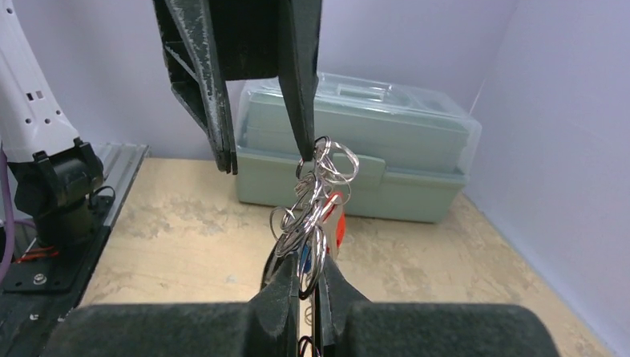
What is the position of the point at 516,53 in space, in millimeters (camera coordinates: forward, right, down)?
(724, 420, -260)

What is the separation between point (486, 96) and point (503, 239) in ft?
1.090

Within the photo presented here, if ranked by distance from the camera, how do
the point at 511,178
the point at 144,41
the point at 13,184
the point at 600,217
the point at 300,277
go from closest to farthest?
the point at 300,277, the point at 13,184, the point at 600,217, the point at 144,41, the point at 511,178

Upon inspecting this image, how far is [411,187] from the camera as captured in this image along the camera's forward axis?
61.4 centimetres

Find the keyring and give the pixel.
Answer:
[314,198]

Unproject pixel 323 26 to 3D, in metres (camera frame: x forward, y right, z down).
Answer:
(0.694, 0.016, -0.302)

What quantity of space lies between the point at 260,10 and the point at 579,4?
0.676 meters

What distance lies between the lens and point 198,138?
0.762 meters

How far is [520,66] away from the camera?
71.3 centimetres

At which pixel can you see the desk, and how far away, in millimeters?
(184, 229), 559 millimeters

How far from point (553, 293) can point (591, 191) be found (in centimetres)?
17.8

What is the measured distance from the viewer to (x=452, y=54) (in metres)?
0.769

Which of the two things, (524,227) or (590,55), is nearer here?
(590,55)

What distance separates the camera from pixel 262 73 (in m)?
0.199

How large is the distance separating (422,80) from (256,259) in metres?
0.545

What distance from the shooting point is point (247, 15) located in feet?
0.582

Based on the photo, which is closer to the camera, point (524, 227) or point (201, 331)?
point (201, 331)

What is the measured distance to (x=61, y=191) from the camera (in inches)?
16.38

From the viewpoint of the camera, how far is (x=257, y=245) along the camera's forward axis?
557 mm
